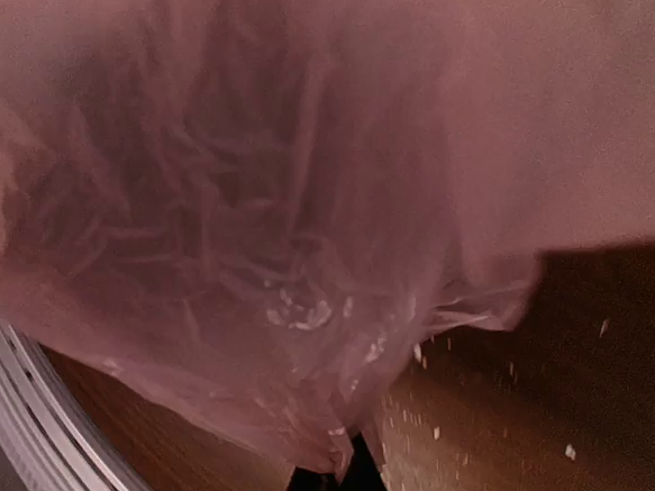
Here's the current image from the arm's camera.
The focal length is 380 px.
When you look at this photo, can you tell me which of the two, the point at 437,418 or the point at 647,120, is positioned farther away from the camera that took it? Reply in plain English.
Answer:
Between the point at 437,418 and the point at 647,120, the object deeper in the scene is the point at 437,418.
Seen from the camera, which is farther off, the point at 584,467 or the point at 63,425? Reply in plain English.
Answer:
In terms of distance to the camera, between the point at 584,467 and the point at 63,425 the larger belongs to the point at 63,425.
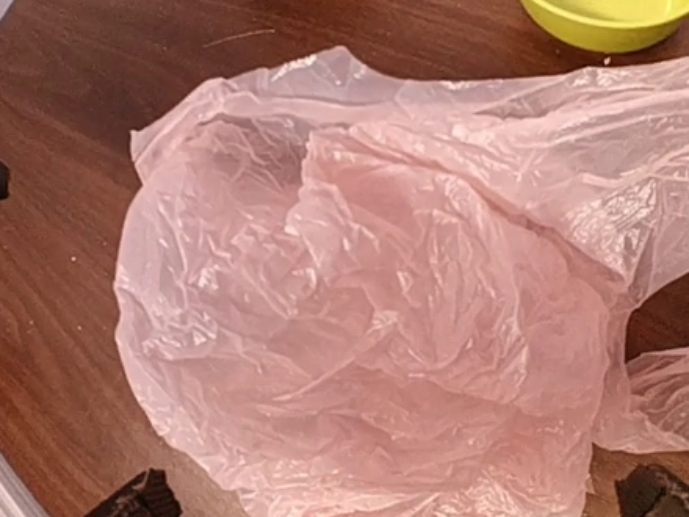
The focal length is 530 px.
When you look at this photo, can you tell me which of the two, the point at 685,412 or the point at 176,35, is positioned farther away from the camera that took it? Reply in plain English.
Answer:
Between the point at 685,412 and the point at 176,35, the object deeper in the scene is the point at 176,35.
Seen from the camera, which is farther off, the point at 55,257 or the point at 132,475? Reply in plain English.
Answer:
In terms of distance to the camera, between the point at 55,257 and the point at 132,475 the larger belongs to the point at 55,257.
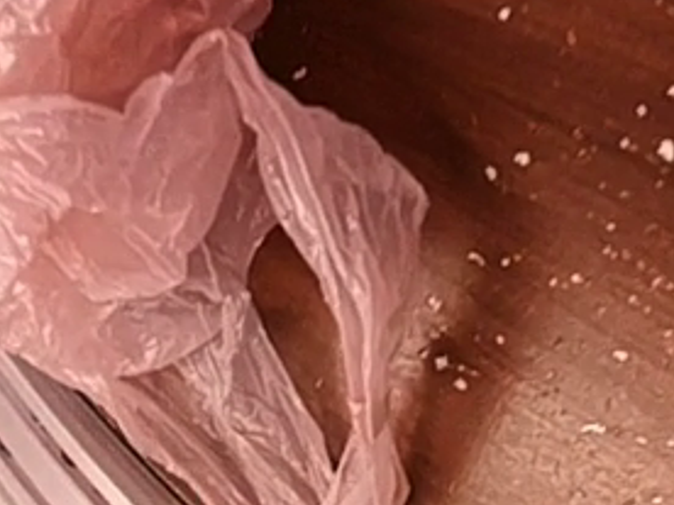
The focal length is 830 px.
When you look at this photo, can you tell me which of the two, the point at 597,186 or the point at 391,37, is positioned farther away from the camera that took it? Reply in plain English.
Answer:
Between the point at 597,186 and the point at 391,37, the object deeper in the scene is the point at 391,37.
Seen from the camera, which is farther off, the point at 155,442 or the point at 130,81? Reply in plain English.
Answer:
In terms of distance to the camera, between the point at 155,442 and the point at 130,81 the larger belongs to the point at 155,442.
